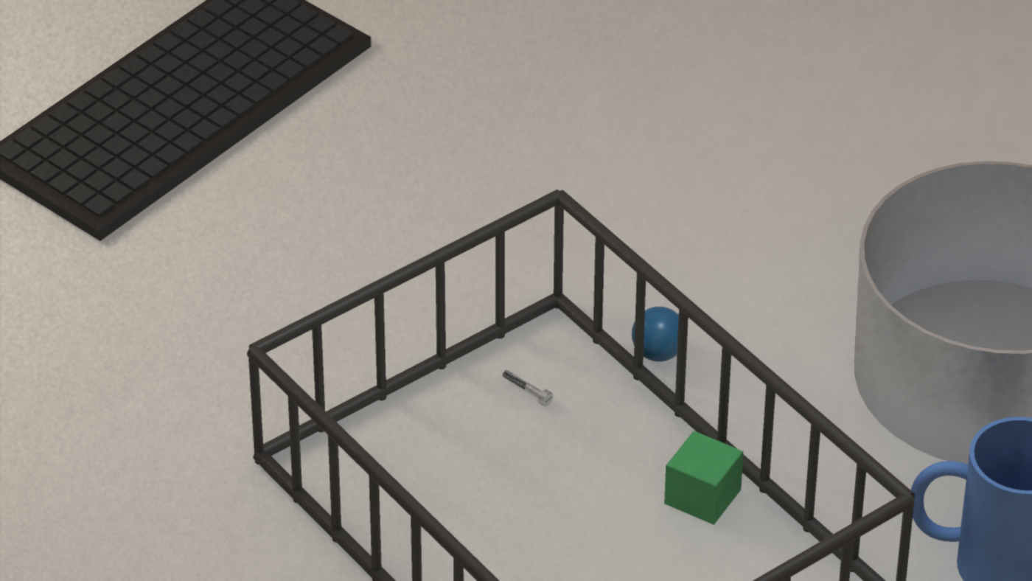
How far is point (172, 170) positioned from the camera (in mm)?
2966

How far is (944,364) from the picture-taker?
2.701m

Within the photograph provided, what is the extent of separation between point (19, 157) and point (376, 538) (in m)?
0.507

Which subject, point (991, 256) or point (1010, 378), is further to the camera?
point (991, 256)

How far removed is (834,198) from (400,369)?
0.373 metres

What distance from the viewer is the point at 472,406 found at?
9.192 ft

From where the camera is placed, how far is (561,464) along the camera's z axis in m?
2.760

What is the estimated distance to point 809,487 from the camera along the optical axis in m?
2.683

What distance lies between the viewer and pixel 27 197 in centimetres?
296.4

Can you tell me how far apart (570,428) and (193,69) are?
1.555ft

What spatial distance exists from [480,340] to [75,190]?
13.46 inches

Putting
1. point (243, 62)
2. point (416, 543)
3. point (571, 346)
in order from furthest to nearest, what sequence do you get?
point (243, 62) → point (571, 346) → point (416, 543)

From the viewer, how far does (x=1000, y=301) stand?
113.31 inches

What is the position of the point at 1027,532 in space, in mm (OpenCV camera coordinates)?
(341, 161, 2616)

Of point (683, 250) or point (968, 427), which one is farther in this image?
point (683, 250)

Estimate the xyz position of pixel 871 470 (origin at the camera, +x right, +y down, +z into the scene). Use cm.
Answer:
(23.6, 11.9, 260.3)

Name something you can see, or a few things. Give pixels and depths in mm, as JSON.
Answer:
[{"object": "keyboard", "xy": [173, 107], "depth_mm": 3015}, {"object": "bolt", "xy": [531, 389], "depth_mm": 2803}]

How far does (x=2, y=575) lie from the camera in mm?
2680
